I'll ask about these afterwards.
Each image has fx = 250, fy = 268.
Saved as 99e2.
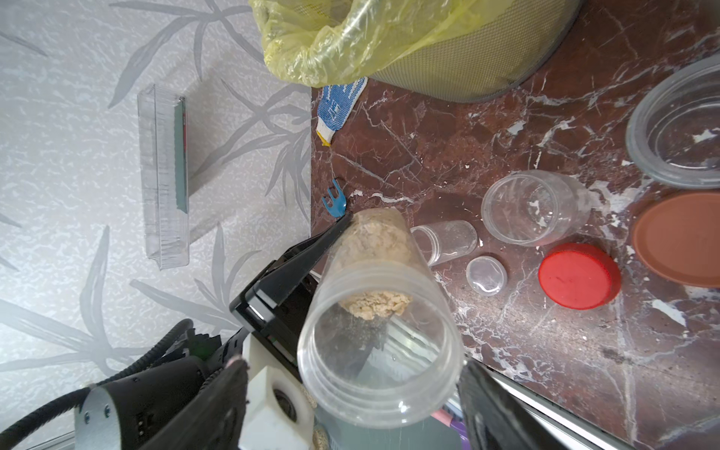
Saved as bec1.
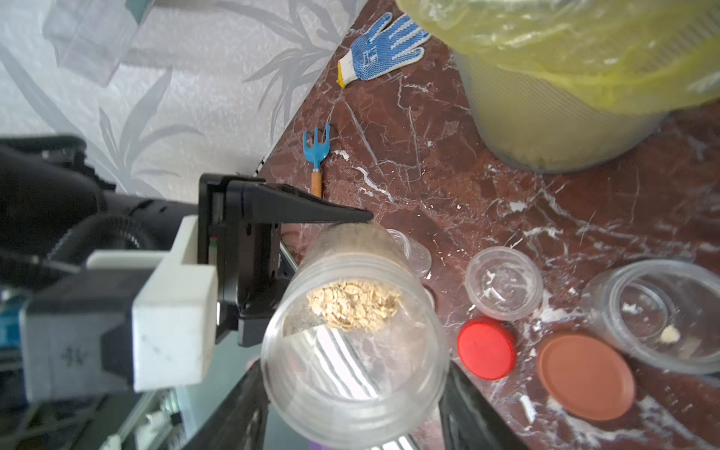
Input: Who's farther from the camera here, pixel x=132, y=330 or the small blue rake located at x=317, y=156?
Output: small blue rake located at x=317, y=156
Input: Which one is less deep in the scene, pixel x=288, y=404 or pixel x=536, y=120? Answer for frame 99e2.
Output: pixel x=288, y=404
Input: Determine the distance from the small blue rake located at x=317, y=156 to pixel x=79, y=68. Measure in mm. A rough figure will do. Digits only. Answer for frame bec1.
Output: 394
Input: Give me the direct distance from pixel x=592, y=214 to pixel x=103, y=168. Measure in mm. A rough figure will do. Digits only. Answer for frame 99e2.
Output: 859
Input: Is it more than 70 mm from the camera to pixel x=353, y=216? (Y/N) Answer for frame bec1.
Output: Y
